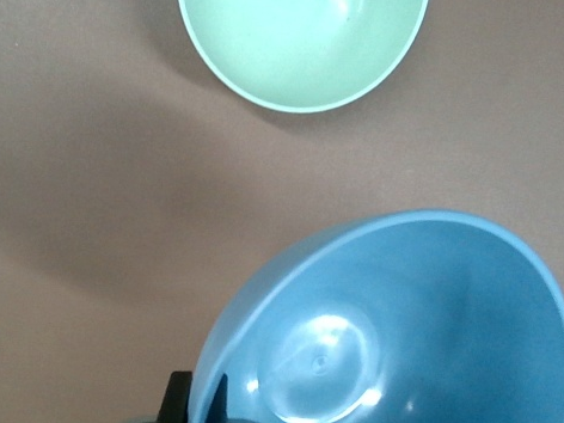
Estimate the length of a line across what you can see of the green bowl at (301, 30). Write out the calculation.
Real size: about 12.5 cm
Opposite edges: (188, 31), (416, 31)
Size in pixels = 416 - 188 = 228 px
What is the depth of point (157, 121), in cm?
30.3
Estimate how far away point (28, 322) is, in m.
0.333
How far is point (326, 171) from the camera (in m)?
0.323
